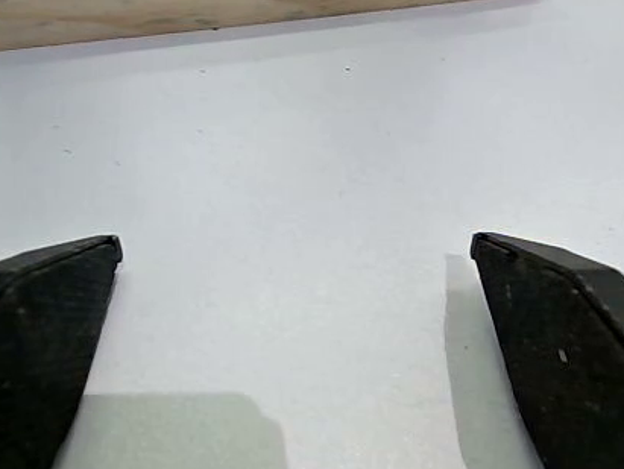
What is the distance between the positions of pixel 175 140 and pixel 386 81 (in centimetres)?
7.0

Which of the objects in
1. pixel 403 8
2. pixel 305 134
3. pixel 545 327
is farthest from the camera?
pixel 403 8

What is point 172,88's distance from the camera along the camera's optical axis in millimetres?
141

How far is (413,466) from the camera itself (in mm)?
77

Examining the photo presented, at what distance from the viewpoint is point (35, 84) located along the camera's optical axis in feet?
0.458

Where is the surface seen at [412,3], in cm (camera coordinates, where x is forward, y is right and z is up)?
(18.4, 3.9, 9.2)

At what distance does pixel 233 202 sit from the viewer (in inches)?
4.41

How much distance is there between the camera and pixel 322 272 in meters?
0.101

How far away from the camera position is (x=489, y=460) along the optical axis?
0.079 m

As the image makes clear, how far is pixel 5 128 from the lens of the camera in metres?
0.125

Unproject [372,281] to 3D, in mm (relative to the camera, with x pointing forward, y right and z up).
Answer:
(101, 13, -10)

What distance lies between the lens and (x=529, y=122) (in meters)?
0.139

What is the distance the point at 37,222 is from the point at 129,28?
0.088 meters

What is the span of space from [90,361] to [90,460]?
1.7cm

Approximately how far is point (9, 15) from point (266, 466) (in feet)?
0.516

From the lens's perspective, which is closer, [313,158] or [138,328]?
[138,328]

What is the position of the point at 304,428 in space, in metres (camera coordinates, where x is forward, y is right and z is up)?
(0.080, -0.001, -0.033)

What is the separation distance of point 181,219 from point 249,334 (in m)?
0.035

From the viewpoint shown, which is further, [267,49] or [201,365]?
[267,49]

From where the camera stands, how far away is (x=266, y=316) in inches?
3.69

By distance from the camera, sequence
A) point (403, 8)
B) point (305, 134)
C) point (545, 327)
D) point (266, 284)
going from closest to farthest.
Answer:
point (545, 327) < point (266, 284) < point (305, 134) < point (403, 8)
